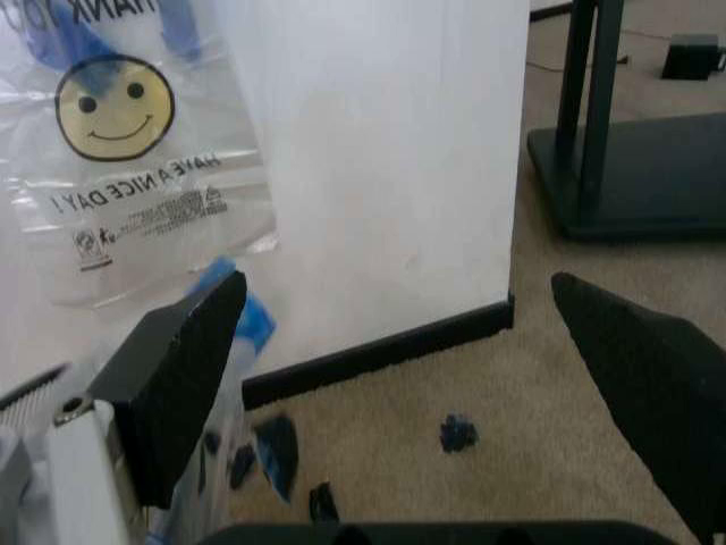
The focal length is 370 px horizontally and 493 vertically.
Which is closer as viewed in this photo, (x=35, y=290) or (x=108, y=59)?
(x=108, y=59)

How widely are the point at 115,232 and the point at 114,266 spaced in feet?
0.127

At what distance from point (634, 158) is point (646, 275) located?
313mm

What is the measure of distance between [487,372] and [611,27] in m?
0.583

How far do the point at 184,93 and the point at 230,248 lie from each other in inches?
6.54

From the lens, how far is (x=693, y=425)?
73 mm

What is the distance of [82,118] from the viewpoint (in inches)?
16.06

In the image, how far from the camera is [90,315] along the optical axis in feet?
1.772

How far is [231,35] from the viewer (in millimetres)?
429

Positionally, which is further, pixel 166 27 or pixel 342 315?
pixel 342 315

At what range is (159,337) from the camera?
8.2cm

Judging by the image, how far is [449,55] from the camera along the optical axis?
0.486 metres

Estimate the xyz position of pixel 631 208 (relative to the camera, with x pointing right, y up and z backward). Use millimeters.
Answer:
(600, 111, -797)

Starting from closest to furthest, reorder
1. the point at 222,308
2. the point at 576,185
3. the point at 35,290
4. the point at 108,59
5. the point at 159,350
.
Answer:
the point at 159,350 → the point at 222,308 → the point at 108,59 → the point at 35,290 → the point at 576,185

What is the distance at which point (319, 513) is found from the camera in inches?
20.44

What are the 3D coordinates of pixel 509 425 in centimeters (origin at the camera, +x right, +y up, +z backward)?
(23.6, -17.4, -57.0)

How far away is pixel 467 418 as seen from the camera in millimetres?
591

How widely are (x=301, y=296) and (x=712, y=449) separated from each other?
54.9cm

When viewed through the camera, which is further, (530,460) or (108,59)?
(530,460)

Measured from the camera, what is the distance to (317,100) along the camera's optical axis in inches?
18.88

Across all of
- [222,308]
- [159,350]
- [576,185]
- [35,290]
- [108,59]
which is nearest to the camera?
[159,350]

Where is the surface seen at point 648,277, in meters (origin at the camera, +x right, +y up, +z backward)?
(0.586, -0.002, -0.733)

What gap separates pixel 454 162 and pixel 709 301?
54.2 cm
